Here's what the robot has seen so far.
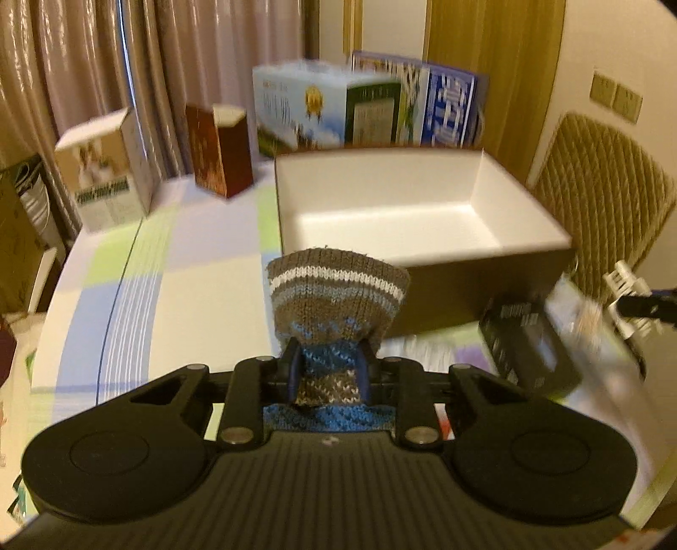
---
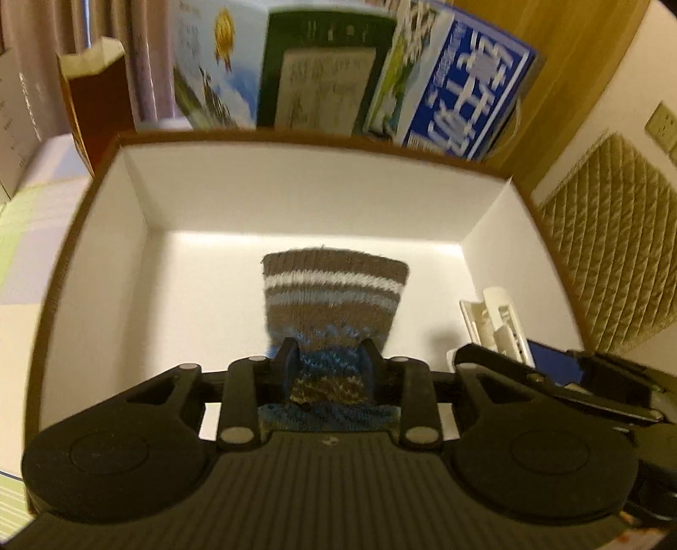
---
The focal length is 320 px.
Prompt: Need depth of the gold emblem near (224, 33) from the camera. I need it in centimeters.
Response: 20

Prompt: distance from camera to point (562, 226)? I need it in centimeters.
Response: 60

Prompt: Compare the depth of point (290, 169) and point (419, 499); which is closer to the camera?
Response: point (419, 499)

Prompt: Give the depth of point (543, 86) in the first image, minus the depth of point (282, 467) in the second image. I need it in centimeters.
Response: 62

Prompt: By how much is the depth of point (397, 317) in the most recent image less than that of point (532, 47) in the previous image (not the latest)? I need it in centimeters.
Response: 29

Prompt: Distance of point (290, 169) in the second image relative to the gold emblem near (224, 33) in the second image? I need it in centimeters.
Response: 14

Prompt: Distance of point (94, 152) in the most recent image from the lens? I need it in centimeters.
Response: 26

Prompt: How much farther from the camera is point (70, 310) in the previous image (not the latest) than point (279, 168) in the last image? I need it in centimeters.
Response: 11

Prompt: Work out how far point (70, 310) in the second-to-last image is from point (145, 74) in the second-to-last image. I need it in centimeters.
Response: 112

